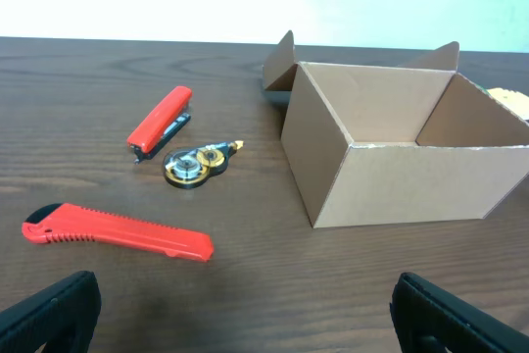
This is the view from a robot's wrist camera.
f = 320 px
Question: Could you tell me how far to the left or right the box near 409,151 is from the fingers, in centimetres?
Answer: Relative to the jaws, the side-to-side position of the box near 409,151 is 12.5 centimeters right.

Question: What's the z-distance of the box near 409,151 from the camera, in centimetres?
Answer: The z-distance from the camera to the box near 409,151 is 23.8 centimeters.

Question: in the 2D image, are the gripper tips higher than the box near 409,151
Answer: No.

